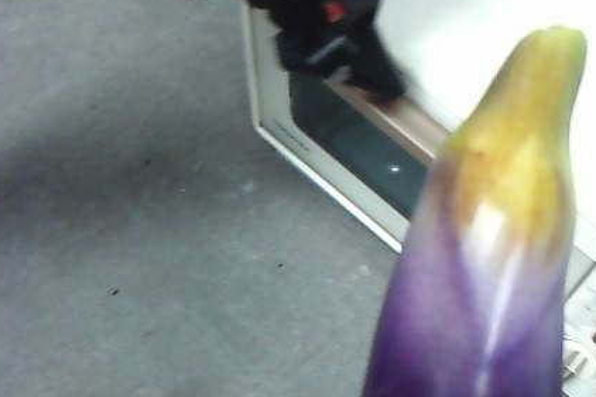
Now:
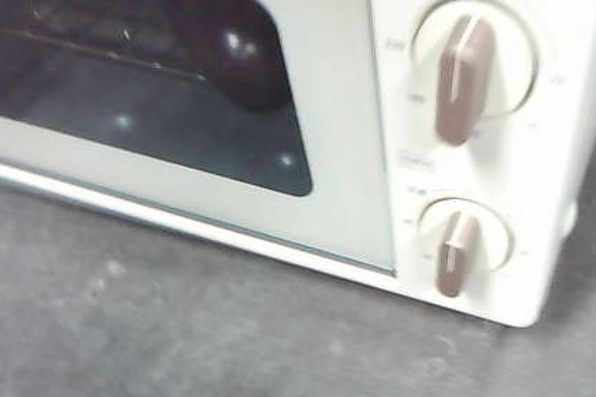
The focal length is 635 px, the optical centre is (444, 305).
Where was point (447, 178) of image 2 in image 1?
[583, 337]
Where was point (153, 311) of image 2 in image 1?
[380, 307]
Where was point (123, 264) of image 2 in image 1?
[369, 269]
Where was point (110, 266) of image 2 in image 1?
[361, 267]
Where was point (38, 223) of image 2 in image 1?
[324, 220]
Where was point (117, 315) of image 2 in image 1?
[361, 302]
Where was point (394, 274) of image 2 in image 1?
hidden
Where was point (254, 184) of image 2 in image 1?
hidden
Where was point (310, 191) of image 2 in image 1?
hidden
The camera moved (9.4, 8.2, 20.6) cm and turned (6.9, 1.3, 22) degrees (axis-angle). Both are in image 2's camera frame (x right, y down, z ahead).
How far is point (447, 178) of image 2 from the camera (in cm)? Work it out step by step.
Match in image 1: (583, 337)
Lens distortion: small
Corrected for the turn = (583, 337) rotated by (-6.9, -1.3, -22) degrees = (586, 360)
Parallax in y = 360 − 178 = 182 px
Pixels from centre = 360 − 305 = 55 px
Depth = (focal length × move down − pixels from centre × move ahead) ÷ parallax = (635 × 8.2 − 55 × 20.6) ÷ 182 = (5207 − 1133) ÷ 182 = 4074 ÷ 182 = 22.4 cm
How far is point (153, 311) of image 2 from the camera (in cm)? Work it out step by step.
Match in image 1: (380, 307)
Lens distortion: small
Corrected for the turn = (380, 307) rotated by (-6.9, -1.3, -22) degrees = (385, 409)
Parallax in x = 385 − 153 = 232 px
Pixels from centre = 385 − 444 = -59 px
Depth = (focal length × move right − pixels from centre × move ahead) ÷ parallax = (635 × 9.4 − (-59) × 20.6) ÷ 232 = (5969 − (-1215.4)) ÷ 232 = 7184.4 ÷ 232 = 31.0 cm
